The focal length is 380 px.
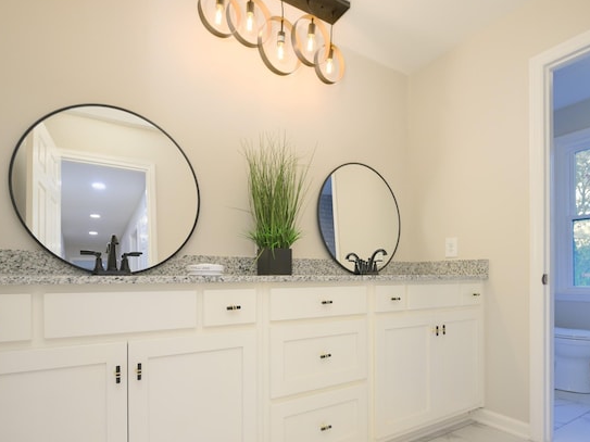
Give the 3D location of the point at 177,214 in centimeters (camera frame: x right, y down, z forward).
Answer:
(-58, -3, 184)

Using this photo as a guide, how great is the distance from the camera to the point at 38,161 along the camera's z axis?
61.0 inches

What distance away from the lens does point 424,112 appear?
279 centimetres

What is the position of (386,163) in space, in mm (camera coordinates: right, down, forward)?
(652, -414, 2744)

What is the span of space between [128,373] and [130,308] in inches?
8.2

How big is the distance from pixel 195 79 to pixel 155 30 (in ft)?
0.94

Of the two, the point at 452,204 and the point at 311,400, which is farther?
the point at 452,204

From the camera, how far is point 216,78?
2028 mm

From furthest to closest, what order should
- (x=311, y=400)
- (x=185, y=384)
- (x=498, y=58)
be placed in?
(x=498, y=58), (x=311, y=400), (x=185, y=384)

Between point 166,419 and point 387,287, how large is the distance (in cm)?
117

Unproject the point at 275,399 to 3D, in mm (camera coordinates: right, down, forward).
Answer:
(-81, 723, 1529)

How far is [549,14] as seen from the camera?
7.04 ft

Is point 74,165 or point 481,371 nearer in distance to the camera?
point 74,165

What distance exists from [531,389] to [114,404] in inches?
82.4

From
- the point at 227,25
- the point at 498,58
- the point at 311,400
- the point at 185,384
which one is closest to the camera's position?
the point at 185,384

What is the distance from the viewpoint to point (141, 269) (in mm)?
1719

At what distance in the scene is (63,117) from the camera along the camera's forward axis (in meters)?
1.60

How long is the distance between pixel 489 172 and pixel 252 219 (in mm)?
1489

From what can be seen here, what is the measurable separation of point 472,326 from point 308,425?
4.02 feet

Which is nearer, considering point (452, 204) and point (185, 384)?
point (185, 384)

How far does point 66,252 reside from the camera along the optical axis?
1.56m

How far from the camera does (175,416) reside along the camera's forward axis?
51.3 inches

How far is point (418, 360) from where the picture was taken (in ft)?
6.59
